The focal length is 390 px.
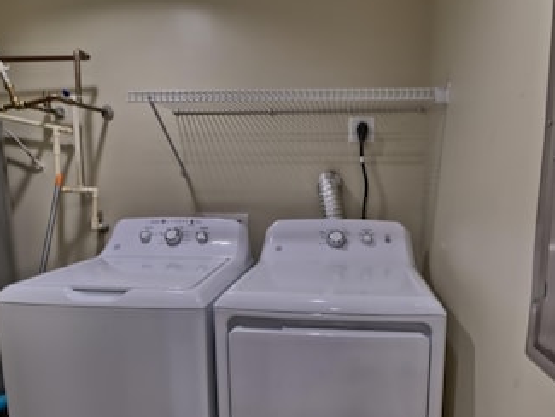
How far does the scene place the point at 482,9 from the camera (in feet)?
3.63

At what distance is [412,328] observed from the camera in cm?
109

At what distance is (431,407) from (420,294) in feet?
1.09

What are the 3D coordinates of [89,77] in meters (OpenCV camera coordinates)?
(-0.92, -0.65, 2.14)

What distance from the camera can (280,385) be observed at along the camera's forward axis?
1.15 meters

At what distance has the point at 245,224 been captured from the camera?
189 cm

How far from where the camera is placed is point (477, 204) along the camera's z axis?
43.4 inches

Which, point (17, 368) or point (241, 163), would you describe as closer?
point (17, 368)

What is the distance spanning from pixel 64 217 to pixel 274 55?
54.6 inches

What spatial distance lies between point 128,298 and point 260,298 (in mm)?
408

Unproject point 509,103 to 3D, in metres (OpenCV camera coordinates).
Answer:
(0.57, -0.25, 0.89)

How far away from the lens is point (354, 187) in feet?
6.28

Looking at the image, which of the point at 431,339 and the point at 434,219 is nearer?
the point at 431,339

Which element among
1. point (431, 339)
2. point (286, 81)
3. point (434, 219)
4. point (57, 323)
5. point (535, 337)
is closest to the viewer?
point (535, 337)

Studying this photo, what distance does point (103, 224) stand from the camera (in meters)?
2.14

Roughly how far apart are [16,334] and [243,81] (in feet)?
4.58

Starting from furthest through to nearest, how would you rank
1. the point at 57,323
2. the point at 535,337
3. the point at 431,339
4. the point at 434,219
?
the point at 434,219
the point at 57,323
the point at 431,339
the point at 535,337

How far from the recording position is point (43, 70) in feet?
7.17

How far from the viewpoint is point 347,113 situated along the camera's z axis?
74.1 inches

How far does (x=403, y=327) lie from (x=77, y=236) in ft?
5.94

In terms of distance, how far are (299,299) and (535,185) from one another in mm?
696

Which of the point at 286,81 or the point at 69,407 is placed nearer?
the point at 69,407

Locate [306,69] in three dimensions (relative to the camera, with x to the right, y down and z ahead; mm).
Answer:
(164, -666, 1927)
